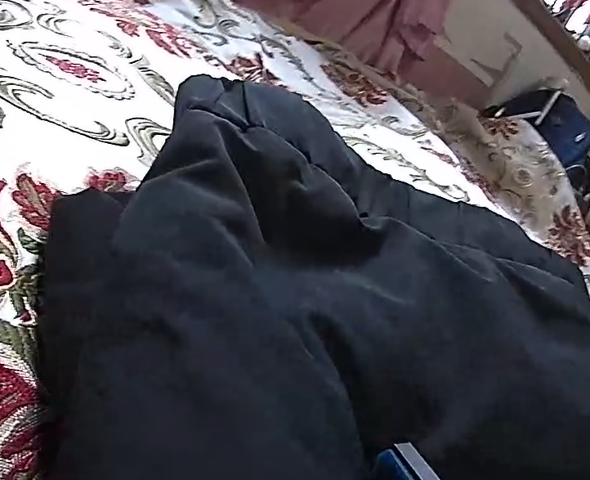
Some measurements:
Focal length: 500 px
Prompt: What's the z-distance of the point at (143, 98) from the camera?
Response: Approximately 29.0cm.

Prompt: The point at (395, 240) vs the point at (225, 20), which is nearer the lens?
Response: The point at (395, 240).

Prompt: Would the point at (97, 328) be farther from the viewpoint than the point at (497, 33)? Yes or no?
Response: No.

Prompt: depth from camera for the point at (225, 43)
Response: Approximately 70.2cm.

